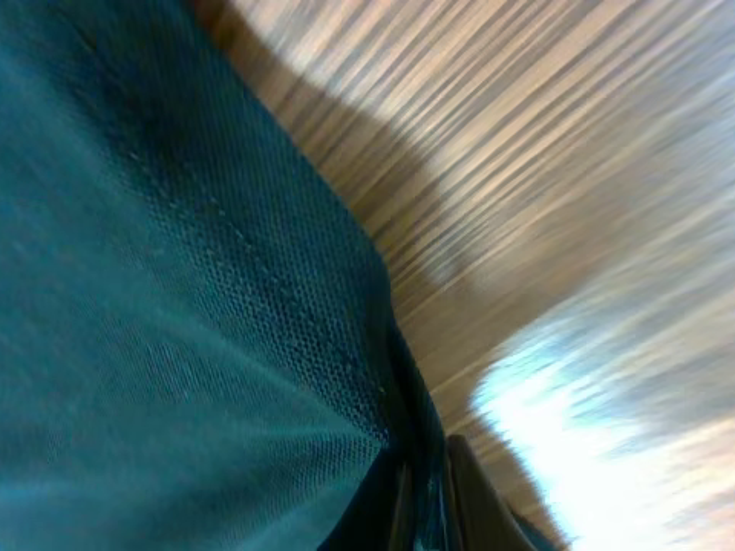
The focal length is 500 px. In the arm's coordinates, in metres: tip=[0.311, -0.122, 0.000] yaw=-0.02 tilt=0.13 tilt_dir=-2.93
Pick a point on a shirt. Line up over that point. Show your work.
Shirt: at (135, 337)
Going straight down, the gripper lands at: (441, 414)
Error right in the image ≈ -0.062 m
Error up in the image ≈ 0.017 m
Image right, in the arm's axes = (cos(yaw), sin(yaw)) = (cos(-0.02), sin(-0.02)) = (1.000, -0.020)
Image up, in the arm's axes = (-sin(yaw), cos(yaw)) = (0.020, 1.000)
Move = error right × image right + error up × image up = -0.062 × (1.000, -0.020) + 0.017 × (0.020, 1.000) = (-0.062, 0.018) m
Target = tip + move = (0.311, -0.122) + (-0.062, 0.018) = (0.249, -0.104) m
Distance to move = √((-0.062)² + 0.018²) = 0.065 m
Lined up before the move (within 0.02 m)? 0.065 ≥ 0.02, so no
